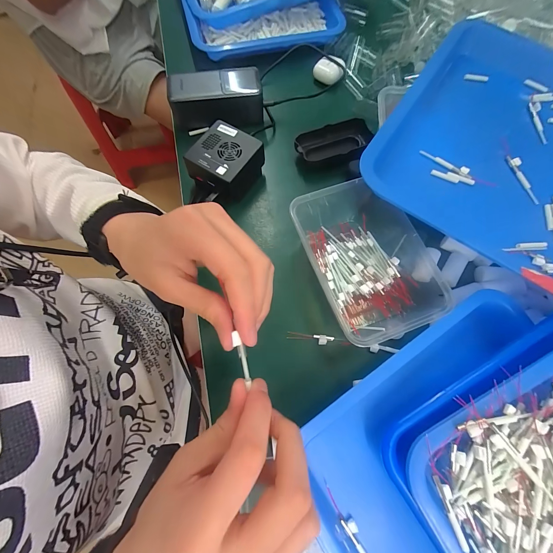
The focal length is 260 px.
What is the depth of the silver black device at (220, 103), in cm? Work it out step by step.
Edge pixels: (169, 104), (262, 95)
Physical size ~ 13.6 cm
Size in the image = sqrt((262 - 169)**2 + (104 - 95)**2) = 93 px
Depth = focal length * physical size / size in the image = 260 * 13.6 / 93 = 38.0 cm
